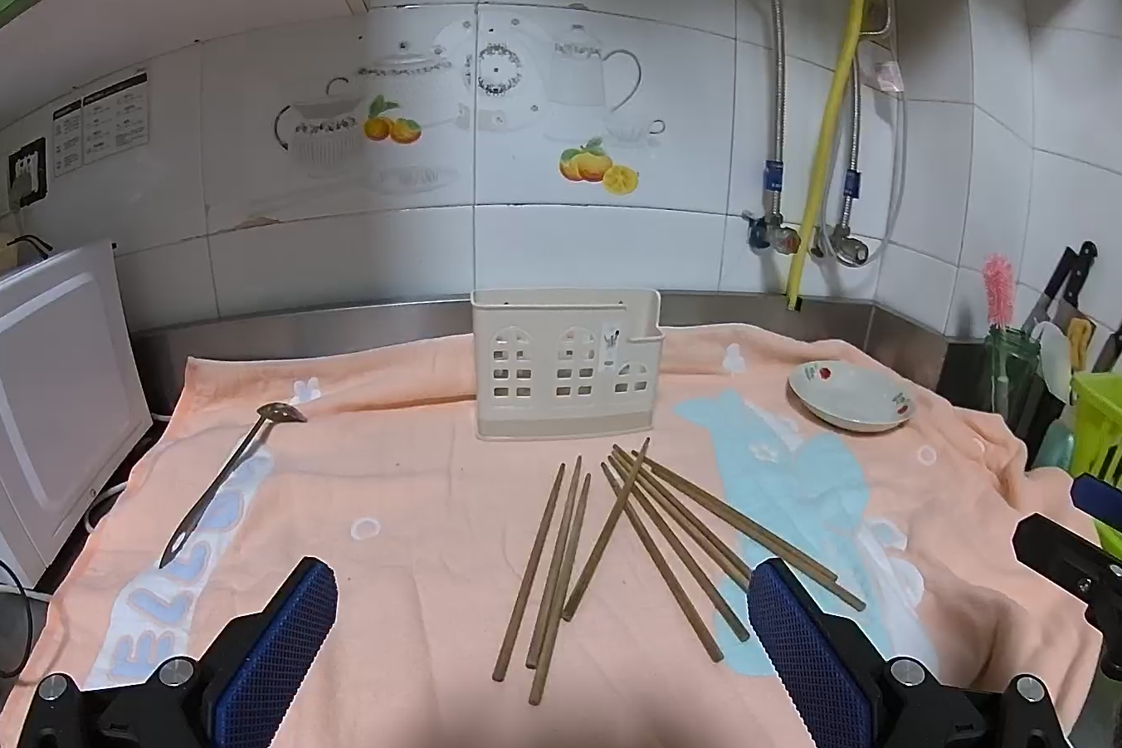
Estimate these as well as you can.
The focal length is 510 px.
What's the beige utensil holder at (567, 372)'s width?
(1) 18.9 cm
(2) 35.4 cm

1

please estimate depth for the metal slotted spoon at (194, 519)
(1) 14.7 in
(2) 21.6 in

1

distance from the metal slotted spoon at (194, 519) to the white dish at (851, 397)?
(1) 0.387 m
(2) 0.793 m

2

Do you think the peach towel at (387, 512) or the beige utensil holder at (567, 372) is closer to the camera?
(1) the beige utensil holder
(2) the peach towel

2

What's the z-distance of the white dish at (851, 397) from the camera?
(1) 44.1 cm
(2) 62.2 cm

2

